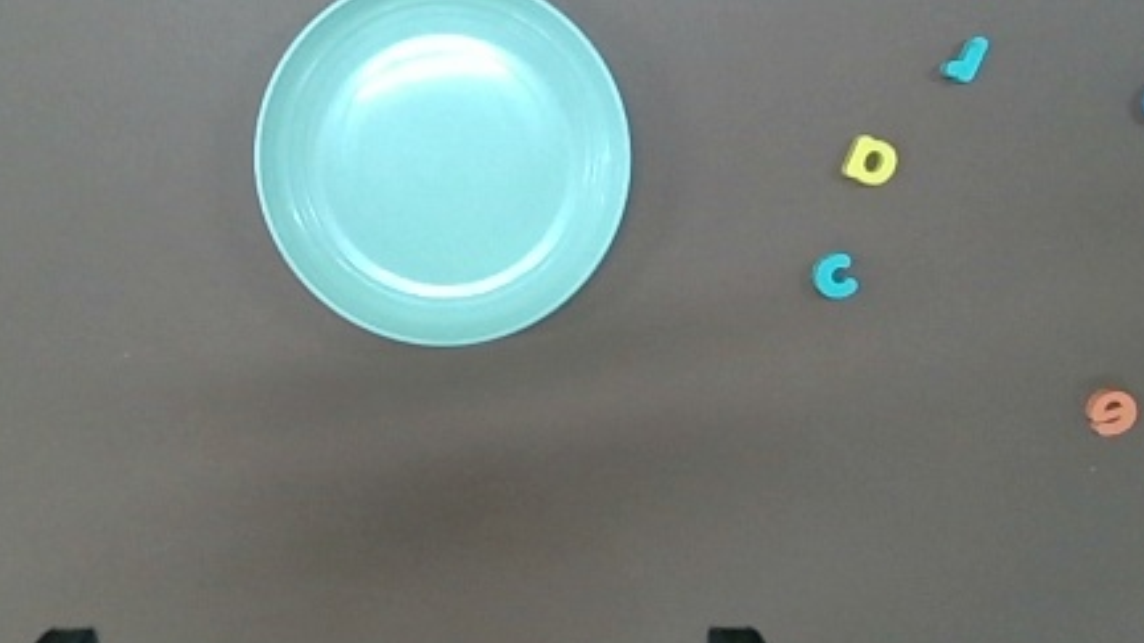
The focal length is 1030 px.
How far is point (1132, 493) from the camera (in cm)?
59.1
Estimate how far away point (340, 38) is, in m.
0.542
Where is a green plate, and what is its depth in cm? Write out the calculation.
Location: (443, 125)
Endpoints: (255, 158), (628, 158)
Size in pixels = 628 - 255 = 373 px
Actual size: about 19.7 cm
Distance from the camera = focal length * actual size / size in pixels = 1030 * 19.7 / 373 = 54.4 cm
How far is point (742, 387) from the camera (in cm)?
58.2
